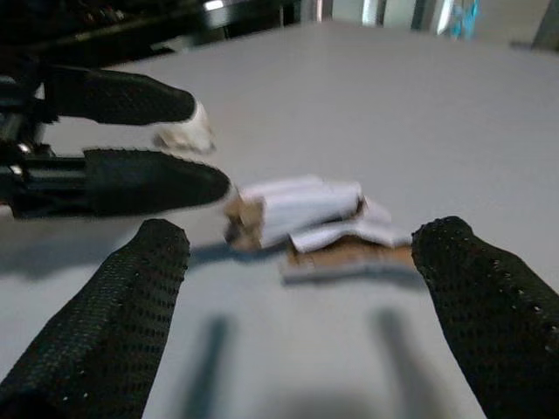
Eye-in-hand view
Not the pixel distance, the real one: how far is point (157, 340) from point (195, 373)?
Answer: 0.082 m
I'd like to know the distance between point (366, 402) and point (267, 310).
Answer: 0.058 m
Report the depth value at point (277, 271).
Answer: 0.186 m
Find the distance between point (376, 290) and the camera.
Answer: 0.172 m
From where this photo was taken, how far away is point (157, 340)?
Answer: 0.078 m
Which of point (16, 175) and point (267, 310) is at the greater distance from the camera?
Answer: point (267, 310)
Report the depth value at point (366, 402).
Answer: 0.134 m
